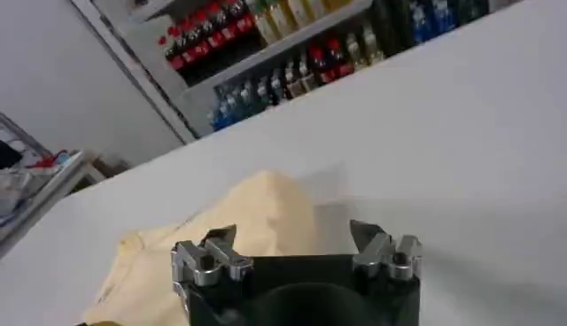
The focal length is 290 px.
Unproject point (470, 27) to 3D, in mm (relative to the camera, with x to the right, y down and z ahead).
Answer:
(258, -197, 407)

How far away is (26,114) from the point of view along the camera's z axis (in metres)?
2.31

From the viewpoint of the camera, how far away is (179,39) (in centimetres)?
123.7

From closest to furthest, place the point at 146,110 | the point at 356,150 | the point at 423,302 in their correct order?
1. the point at 423,302
2. the point at 356,150
3. the point at 146,110

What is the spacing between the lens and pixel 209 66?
51.23 inches

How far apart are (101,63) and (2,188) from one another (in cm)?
134.5

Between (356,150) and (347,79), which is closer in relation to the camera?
(356,150)

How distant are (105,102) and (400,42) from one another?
2086mm

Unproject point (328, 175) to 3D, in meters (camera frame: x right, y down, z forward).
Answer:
(0.046, 0.008, 0.325)

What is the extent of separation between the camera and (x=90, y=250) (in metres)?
0.47

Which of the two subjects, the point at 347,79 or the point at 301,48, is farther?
the point at 301,48

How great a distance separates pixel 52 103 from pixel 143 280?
2.57 meters

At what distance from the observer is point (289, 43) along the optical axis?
45.67 inches

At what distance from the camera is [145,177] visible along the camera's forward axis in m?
0.60

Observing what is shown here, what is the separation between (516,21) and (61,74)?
259.2 cm

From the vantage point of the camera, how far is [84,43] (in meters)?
1.91

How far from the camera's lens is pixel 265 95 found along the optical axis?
1330mm

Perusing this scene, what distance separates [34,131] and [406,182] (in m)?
3.07

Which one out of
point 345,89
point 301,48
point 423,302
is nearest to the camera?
point 423,302

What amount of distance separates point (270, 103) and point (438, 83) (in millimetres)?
1057

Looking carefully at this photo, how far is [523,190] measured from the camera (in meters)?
0.21

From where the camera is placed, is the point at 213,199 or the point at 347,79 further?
the point at 347,79

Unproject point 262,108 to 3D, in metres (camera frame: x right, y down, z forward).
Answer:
(-0.114, -0.282, 1.380)
